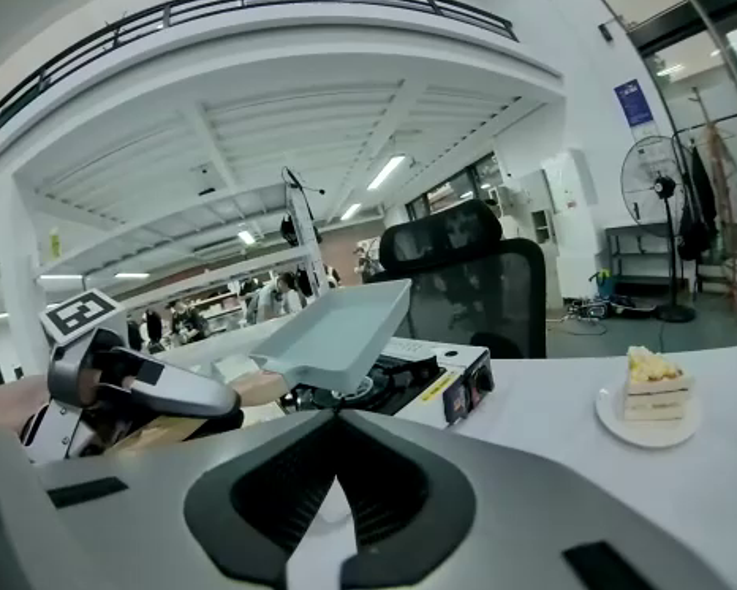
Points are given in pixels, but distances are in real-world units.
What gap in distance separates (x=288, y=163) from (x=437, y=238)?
9.973 ft

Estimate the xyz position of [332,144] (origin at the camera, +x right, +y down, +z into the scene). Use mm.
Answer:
(-424, -1944, 2759)

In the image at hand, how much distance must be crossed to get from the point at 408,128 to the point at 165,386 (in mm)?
3636

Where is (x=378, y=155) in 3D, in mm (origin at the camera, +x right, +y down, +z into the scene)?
(195, -2171, 3436)

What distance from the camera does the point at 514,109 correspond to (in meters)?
2.556

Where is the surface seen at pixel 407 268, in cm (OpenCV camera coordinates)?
(11.6, -8.0, 71.2)

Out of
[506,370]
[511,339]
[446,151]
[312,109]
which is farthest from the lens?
[446,151]

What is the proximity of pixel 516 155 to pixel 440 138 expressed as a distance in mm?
1178

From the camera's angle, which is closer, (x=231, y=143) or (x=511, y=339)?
(x=511, y=339)

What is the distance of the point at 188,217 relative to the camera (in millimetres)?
1171

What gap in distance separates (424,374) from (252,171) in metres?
3.367

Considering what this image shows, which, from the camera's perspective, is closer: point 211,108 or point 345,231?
point 211,108

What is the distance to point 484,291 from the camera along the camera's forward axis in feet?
2.029

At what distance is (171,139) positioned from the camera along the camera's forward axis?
4.939ft

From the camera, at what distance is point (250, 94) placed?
4.695 ft

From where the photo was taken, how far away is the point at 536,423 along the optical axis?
275mm

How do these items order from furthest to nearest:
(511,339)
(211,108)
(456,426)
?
1. (211,108)
2. (511,339)
3. (456,426)

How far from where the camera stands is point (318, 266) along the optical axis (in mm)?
1252

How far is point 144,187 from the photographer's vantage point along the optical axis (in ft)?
6.381

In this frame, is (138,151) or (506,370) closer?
(506,370)

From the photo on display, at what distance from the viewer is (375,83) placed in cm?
177.9

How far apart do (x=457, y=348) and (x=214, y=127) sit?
8.327 ft

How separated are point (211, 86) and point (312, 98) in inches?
40.10
